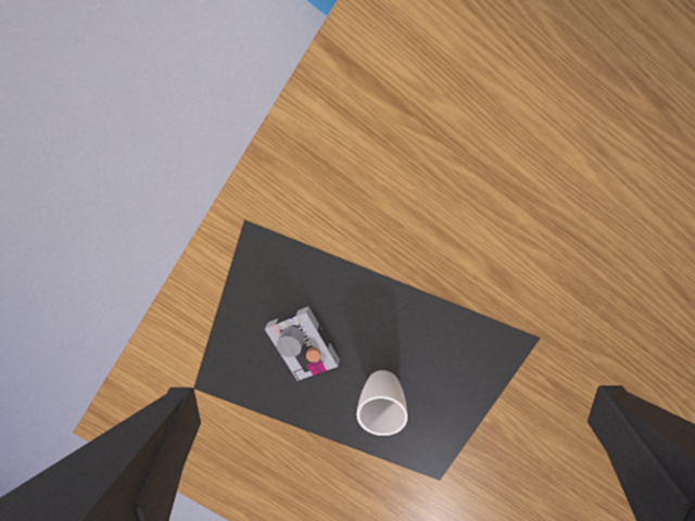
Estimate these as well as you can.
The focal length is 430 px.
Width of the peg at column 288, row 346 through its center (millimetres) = 23
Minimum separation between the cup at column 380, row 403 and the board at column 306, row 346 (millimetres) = 32
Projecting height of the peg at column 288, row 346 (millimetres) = 17
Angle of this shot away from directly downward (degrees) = 24
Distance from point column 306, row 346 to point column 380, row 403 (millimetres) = 97
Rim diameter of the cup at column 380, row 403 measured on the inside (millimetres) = 42
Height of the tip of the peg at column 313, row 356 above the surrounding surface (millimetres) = 6
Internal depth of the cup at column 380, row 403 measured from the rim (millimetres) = 41
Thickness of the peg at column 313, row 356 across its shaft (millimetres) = 14
